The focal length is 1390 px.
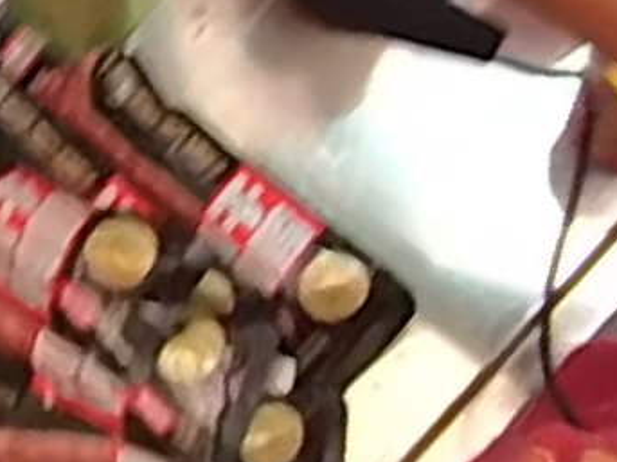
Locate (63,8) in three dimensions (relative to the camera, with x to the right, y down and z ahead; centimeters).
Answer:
(-10.5, -9.6, 59.7)

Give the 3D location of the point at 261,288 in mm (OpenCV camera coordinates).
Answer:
(-24, 29, 710)

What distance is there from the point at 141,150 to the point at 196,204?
42 millimetres

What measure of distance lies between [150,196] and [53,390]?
112 mm

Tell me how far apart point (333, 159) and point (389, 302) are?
0.447 meters

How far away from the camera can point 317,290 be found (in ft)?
2.326

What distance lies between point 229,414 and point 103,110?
0.175 metres

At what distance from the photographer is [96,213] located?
695mm

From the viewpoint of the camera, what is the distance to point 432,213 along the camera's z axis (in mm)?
1151

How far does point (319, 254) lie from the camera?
0.711m

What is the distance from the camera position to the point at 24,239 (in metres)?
0.688

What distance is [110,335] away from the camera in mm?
684

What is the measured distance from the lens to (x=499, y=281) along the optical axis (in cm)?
117.2

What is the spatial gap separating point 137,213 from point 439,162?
47.2 cm

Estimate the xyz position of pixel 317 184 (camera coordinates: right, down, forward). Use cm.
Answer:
(0.7, -3.9, 115.9)

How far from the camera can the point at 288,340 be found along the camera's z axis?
0.717 meters

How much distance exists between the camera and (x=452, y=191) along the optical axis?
45.17 inches

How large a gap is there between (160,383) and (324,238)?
0.112 meters
